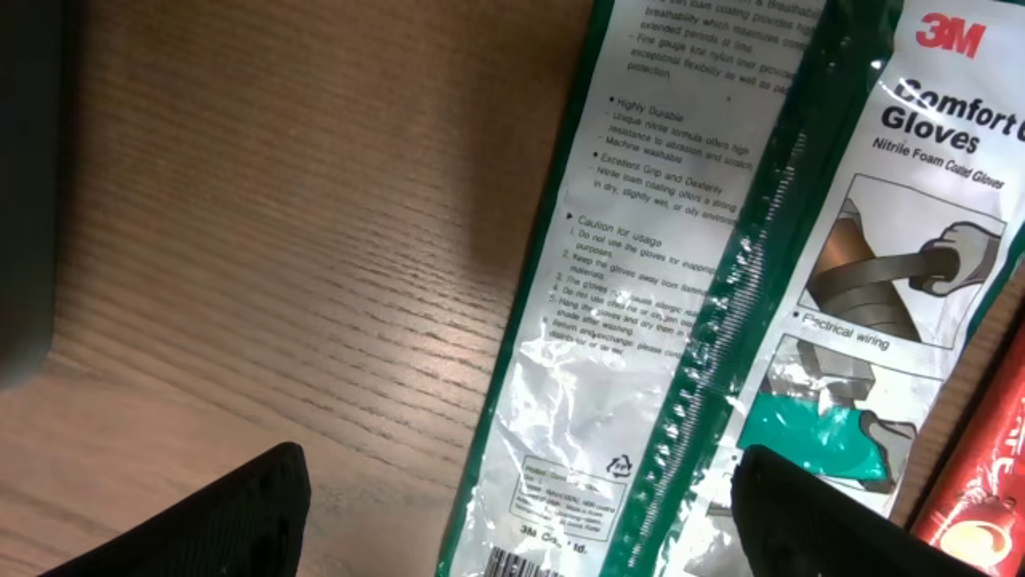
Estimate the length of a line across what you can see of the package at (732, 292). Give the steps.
True size ≈ 12.8 cm
Edges: (534, 236), (958, 356)
Size in pixels = √((958 − 534)² + (356 − 236)²) = 441 px
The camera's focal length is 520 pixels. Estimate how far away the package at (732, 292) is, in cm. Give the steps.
Depth = focal length × true size ÷ size in pixels = 520 × 12.8 ÷ 441 = 15.1 cm
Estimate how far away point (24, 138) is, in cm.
15.5
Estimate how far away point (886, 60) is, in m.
0.134
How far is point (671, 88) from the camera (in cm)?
14.7
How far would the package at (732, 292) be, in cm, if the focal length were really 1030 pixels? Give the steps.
Depth = focal length × true size ÷ size in pixels = 1030 × 12.8 ÷ 441 = 29.9 cm
